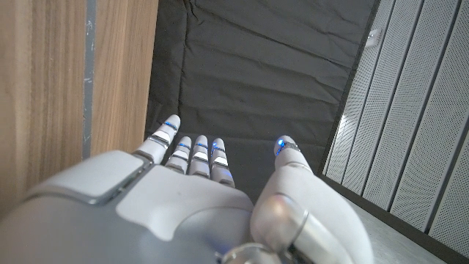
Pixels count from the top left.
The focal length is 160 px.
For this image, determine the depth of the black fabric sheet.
63.8cm
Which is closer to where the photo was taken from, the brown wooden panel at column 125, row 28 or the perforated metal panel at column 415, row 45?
the brown wooden panel
